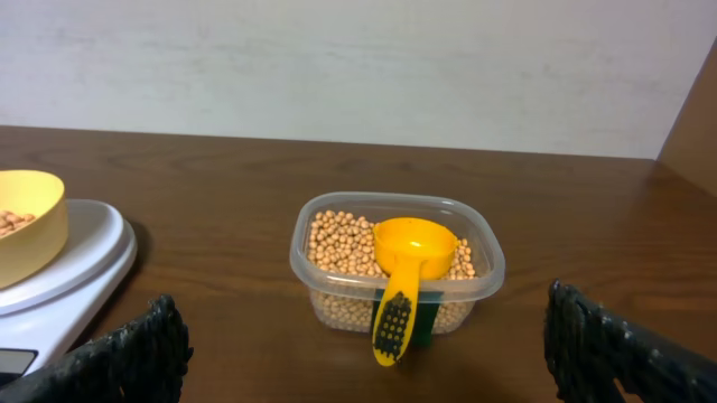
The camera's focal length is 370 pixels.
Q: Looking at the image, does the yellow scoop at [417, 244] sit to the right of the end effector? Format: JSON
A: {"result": true}
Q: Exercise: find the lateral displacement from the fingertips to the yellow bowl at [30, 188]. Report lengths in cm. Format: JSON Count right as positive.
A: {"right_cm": -27.8}
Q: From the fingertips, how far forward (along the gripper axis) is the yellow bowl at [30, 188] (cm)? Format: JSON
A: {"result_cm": 21.0}
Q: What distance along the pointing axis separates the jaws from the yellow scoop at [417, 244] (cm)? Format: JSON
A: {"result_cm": 18.8}
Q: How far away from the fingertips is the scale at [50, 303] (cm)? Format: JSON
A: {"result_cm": 28.8}
